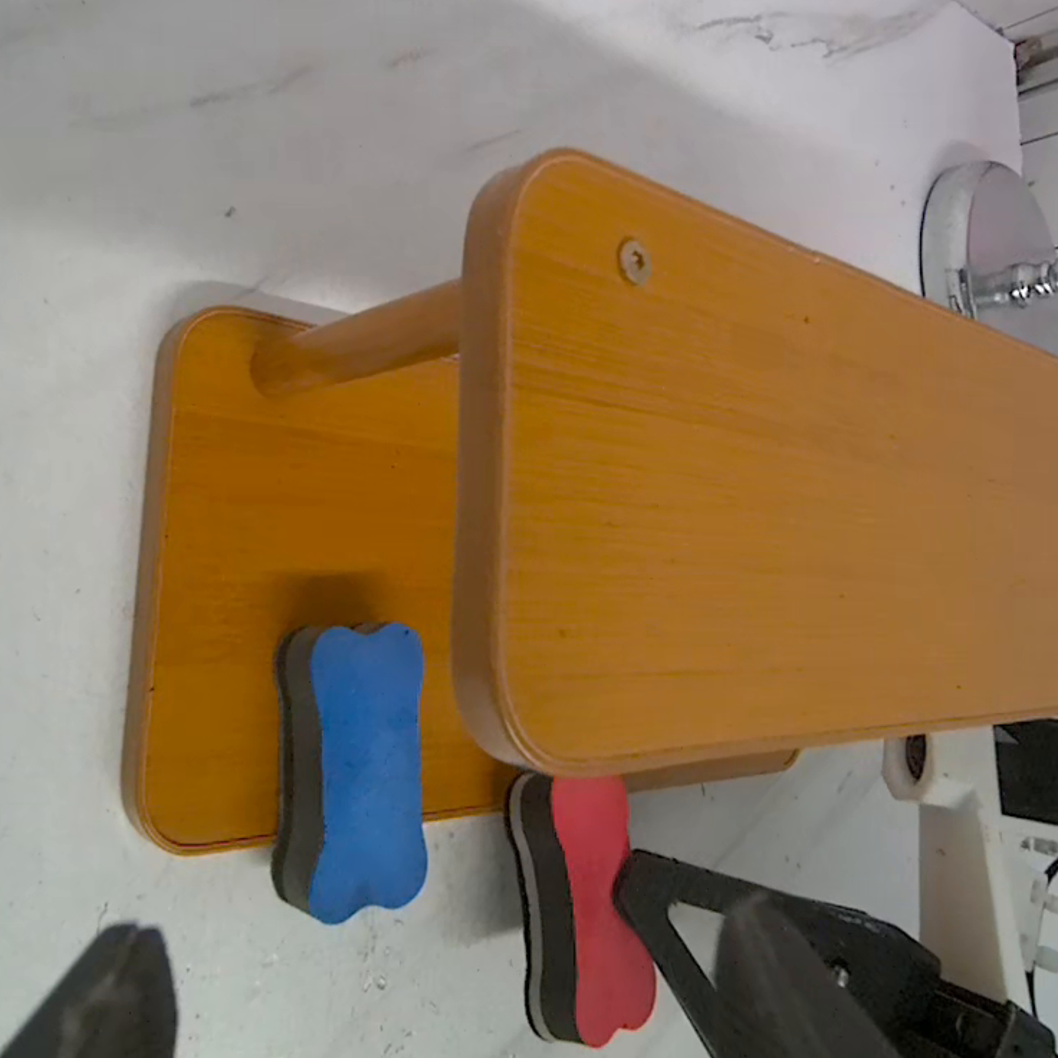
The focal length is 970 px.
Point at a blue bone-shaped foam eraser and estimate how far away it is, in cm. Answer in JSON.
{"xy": [345, 848], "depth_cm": 25.1}
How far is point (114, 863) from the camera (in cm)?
24.6
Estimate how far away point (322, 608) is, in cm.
28.1
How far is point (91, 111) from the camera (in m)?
0.262
